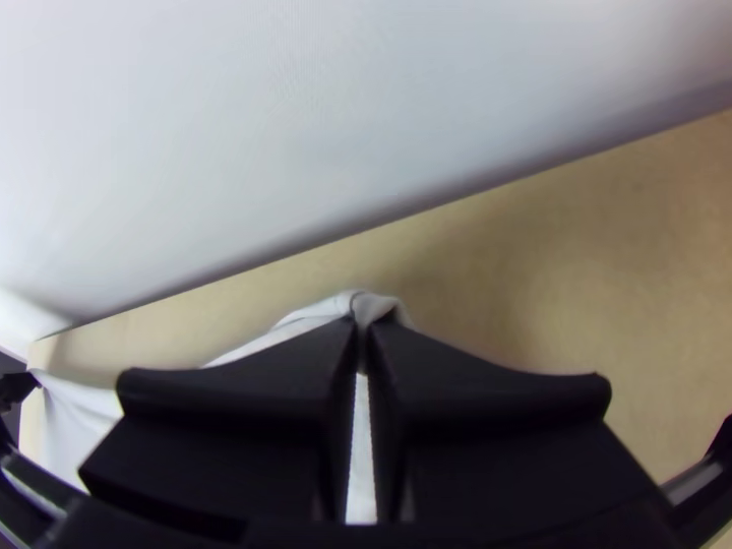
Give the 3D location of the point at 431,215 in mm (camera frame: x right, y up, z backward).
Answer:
(34, 30, -176)

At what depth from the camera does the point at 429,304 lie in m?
0.157

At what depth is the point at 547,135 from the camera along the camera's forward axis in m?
0.177

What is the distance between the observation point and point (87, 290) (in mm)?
312

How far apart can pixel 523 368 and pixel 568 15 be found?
163 millimetres

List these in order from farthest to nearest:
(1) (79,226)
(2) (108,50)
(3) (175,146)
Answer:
(1) (79,226)
(3) (175,146)
(2) (108,50)

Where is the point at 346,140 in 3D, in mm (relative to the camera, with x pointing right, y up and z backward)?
(-11, 72, -179)

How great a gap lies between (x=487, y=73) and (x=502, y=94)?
16 millimetres

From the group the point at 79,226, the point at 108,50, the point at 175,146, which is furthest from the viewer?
the point at 79,226

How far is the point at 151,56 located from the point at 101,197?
127 mm

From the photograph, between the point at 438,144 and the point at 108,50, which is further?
the point at 438,144

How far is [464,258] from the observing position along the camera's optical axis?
0.517 ft

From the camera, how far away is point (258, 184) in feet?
0.663

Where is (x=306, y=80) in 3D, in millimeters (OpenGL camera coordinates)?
(-28, 90, -144)

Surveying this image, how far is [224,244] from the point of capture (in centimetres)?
25.2

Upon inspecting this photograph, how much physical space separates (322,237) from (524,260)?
14.7cm

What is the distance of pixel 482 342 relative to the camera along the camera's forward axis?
138 mm

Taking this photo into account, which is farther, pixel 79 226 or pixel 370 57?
pixel 79 226

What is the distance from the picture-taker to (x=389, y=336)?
81 millimetres

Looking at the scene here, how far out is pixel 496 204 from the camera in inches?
6.32

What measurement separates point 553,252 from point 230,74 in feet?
0.555

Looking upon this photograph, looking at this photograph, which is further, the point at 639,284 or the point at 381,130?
the point at 381,130

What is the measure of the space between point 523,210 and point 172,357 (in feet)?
0.811
